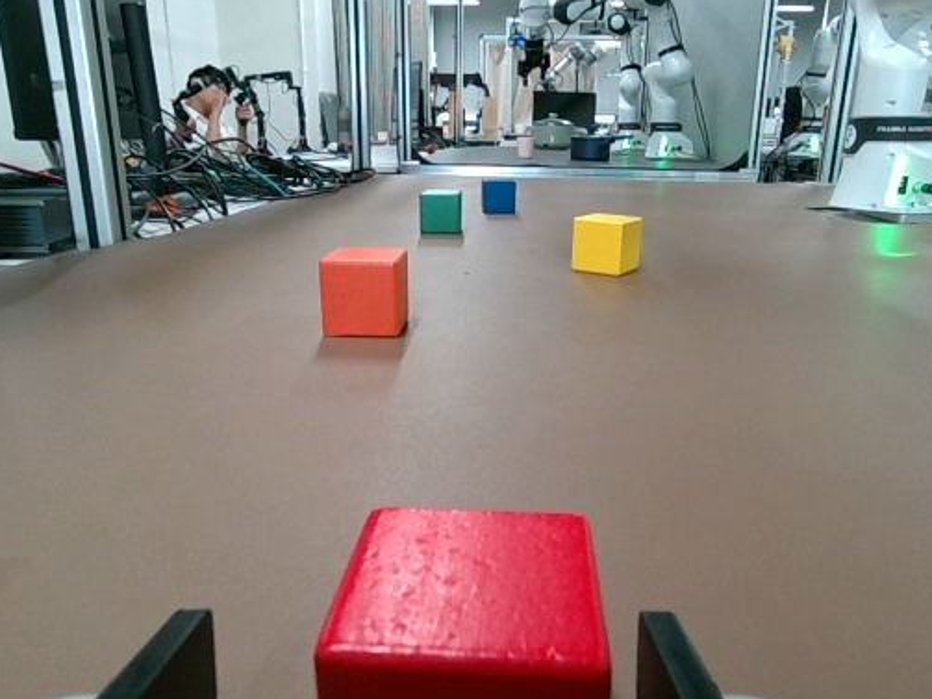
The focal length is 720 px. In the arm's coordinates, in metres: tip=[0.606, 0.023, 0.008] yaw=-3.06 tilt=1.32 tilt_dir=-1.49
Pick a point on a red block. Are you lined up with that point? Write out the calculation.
Red block: at (464, 659)
Going straight down, the gripper lands at: (427, 628)
Gap right in the picture ≈ 0.009 m
Gap up in the picture ≈ -0.038 m
Picture right, in the arm's axes = (cos(yaw), sin(yaw)) = (cos(-3.06), sin(-3.06)) = (-0.997, -0.082)
Picture up, in the arm's axes = (-sin(yaw), cos(yaw)) = (0.082, -0.997)
Move = gap right * picture right + gap up * picture up = 0.009 * (-0.997, -0.082) + (-0.038) * (0.082, -0.997) = (-0.012, 0.037) m
Goal = tip + move = (0.606, 0.023) + (-0.012, 0.037) = (0.594, 0.060) m
Length of the move = sqrt((-0.012)^2 + 0.037^2) = 0.039 m
Lined up (within 0.02 m)? 0.039 >= 0.02, so no
